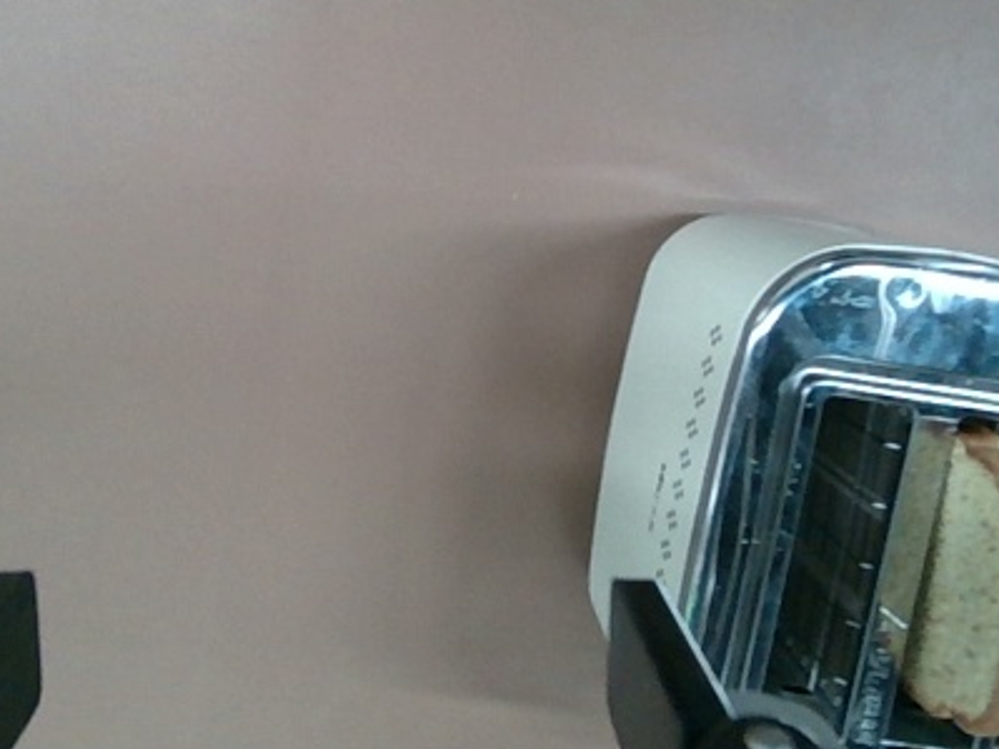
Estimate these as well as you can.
Q: How far left or right should I steer the arm to line up with the bread slice at (982, 667)? A rough figure will do.
A: 23 centimetres to the right, more or less.
Q: How far must I translate sideways so my jaws align with the toaster at (799, 354)? A rough figure will do.
A: Should be 16 centimetres to the right.
Q: Distance from the jaw tips to the bread slice at (982, 667) along the approach axis? A rough figure will do.
A: 17 centimetres.
Q: In the image seen by the wrist camera, must the arm shift upward or downward to aim at the bread slice at (982, 667)?
A: Direction: down.
